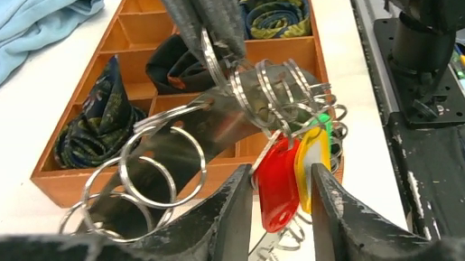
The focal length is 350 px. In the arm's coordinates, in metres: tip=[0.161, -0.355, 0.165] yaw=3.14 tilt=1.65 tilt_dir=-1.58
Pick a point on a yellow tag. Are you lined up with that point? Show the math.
Yellow tag: pixel (313, 147)
Going straight down, the gripper lands at: (280, 170)
Error right in the picture ≈ 0.014 m
Error up in the picture ≈ -0.005 m (measured parallel to the ground, though from here the point appears above the landing spot)
Picture right, in the arm's axes = (cos(yaw), sin(yaw)) = (cos(3.14), sin(3.14)) = (-1.000, 0.002)
Picture up, in the arm's axes = (-sin(yaw), cos(yaw)) = (-0.002, -1.000)
Move = error right × picture right + error up × picture up = 0.014 × (-1.000, 0.002) + (-0.005) × (-0.002, -1.000) = (-0.014, 0.005) m
New position = tip + move = (0.161, -0.355) + (-0.014, 0.005) = (0.147, -0.350) m
Length of the move = √((-0.014)² + 0.005²) = 0.015 m
Lined up (within 0.02 m)? 0.015 < 0.02, so yes
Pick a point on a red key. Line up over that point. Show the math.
Red key: pixel (275, 171)
Going straight down, the gripper lands at: (280, 170)
Error right in the picture ≈ 0.000 m
Error up in the picture ≈ -0.014 m
Picture right, in the arm's axes = (cos(yaw), sin(yaw)) = (cos(3.14), sin(3.14)) = (-1.000, 0.002)
Picture up, in the arm's axes = (-sin(yaw), cos(yaw)) = (-0.002, -1.000)
Move = error right × picture right + error up × picture up = 0.000 × (-1.000, 0.002) + (-0.014) × (-0.002, -1.000) = (0.000, 0.014) m
New position = tip + move = (0.161, -0.355) + (0.000, 0.014) = (0.161, -0.341) m
Length of the move = √(0.000² + 0.014²) = 0.014 m
Already lined up (within 0.02 m)? 0.014 < 0.02, so yes
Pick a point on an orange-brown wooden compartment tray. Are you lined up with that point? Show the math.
Orange-brown wooden compartment tray: pixel (141, 23)
Going straight down, the gripper lands at: (280, 170)
Error right in the picture ≈ -0.198 m
Error up in the picture ≈ 0.331 m
Picture right, in the arm's axes = (cos(yaw), sin(yaw)) = (cos(3.14), sin(3.14)) = (-1.000, 0.002)
Picture up, in the arm's axes = (-sin(yaw), cos(yaw)) = (-0.002, -1.000)
Move = error right × picture right + error up × picture up = -0.198 × (-1.000, 0.002) + 0.331 × (-0.002, -1.000) = (0.197, -0.331) m
New position = tip + move = (0.161, -0.355) + (0.197, -0.331) = (0.358, -0.686) m
Length of the move = √(0.197² + (-0.331)²) = 0.385 m
Lined up (within 0.02 m)? 0.385 ≥ 0.02, so no
